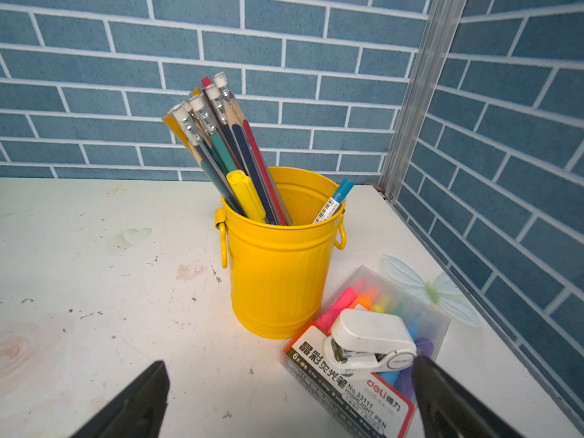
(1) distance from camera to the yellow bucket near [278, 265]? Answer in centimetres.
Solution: The depth is 17.0 centimetres.
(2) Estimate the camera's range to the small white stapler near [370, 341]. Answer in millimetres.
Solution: I'd say 168 millimetres.
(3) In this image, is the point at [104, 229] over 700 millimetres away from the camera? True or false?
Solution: false
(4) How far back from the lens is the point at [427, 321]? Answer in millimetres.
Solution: Close to 245 millimetres.
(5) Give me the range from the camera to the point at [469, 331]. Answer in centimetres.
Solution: Depth: 25.0 centimetres.
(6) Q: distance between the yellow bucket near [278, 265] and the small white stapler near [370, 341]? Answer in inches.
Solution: Just about 3.1 inches.
